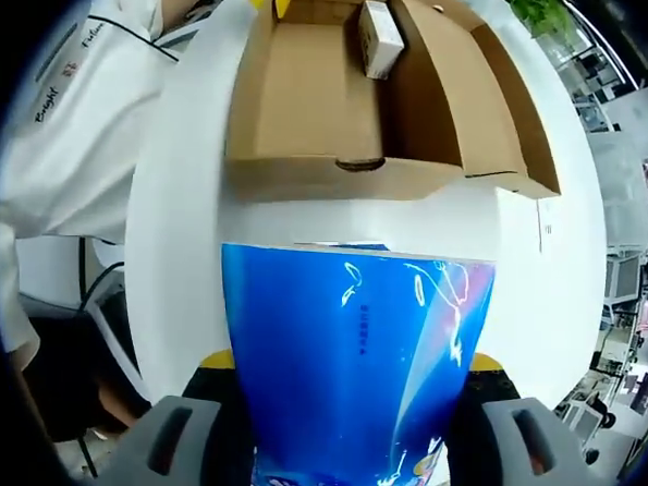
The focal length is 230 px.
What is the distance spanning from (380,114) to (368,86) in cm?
4.5

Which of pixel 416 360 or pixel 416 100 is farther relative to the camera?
pixel 416 100

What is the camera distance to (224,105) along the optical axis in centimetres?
20.7

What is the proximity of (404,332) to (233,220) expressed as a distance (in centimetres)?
18.4

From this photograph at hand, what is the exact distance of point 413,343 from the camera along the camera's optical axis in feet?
0.192

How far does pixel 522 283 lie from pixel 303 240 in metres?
0.314

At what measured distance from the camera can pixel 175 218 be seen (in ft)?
0.639

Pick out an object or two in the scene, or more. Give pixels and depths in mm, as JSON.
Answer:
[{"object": "open cardboard shoe box", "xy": [303, 102], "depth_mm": 212}, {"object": "blue soft pack", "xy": [357, 375], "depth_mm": 59}]

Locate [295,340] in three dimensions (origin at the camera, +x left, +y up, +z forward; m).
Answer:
(0.009, -0.028, 0.063)

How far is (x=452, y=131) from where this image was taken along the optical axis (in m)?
0.135

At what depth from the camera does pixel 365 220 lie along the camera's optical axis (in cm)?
21.6

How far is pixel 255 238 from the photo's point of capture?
20.3 cm

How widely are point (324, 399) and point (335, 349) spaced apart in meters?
0.018

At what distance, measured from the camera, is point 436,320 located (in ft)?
0.194

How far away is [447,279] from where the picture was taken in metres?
0.061

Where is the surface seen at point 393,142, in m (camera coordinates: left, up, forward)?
(-0.072, 0.108, 0.220)

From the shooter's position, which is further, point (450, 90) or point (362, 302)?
point (450, 90)

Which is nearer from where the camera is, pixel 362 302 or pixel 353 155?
pixel 362 302
